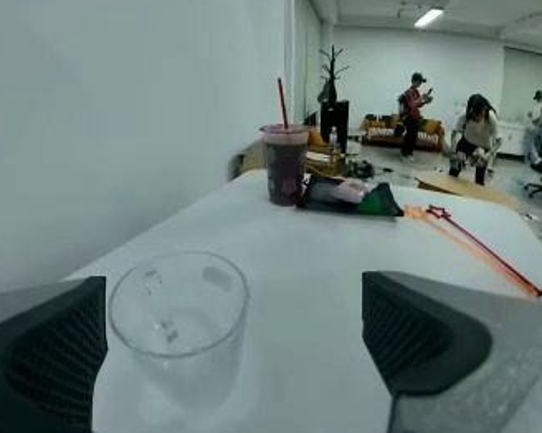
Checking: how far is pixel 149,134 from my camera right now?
465 millimeters

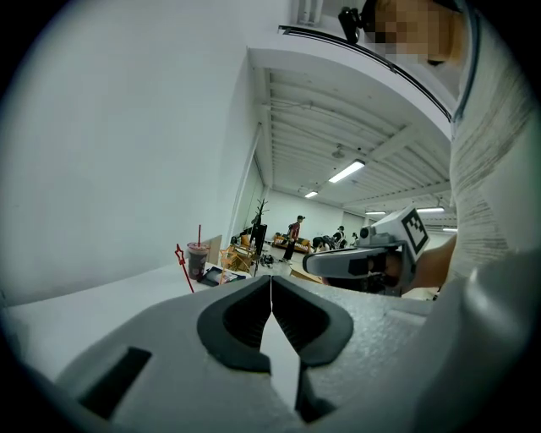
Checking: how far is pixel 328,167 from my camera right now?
3012 millimeters

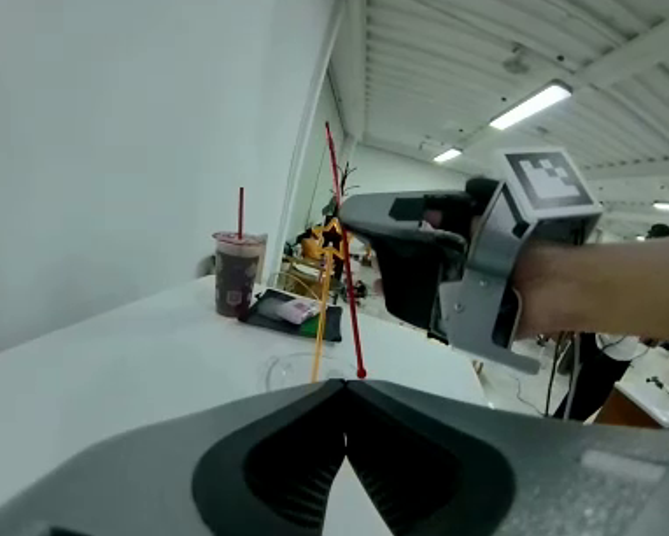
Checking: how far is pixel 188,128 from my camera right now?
583 millimeters

